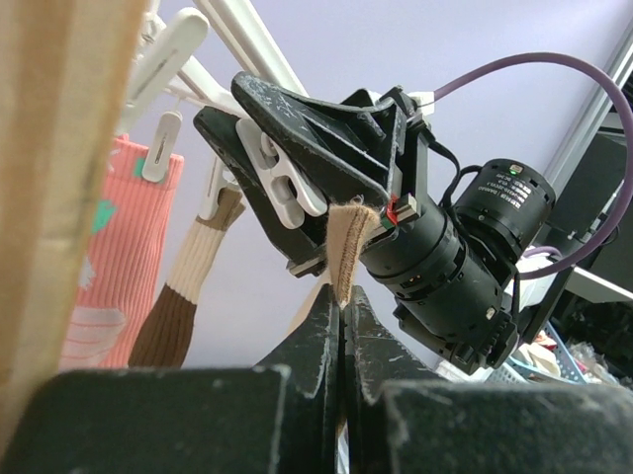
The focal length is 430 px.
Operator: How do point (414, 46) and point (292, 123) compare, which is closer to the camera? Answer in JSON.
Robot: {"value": "point (292, 123)"}
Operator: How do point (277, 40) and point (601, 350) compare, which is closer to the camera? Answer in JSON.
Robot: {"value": "point (277, 40)"}
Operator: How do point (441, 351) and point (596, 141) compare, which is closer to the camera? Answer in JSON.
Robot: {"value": "point (441, 351)"}
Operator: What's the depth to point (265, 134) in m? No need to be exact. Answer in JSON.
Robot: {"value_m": 0.19}
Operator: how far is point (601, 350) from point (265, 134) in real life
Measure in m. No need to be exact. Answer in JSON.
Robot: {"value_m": 4.64}
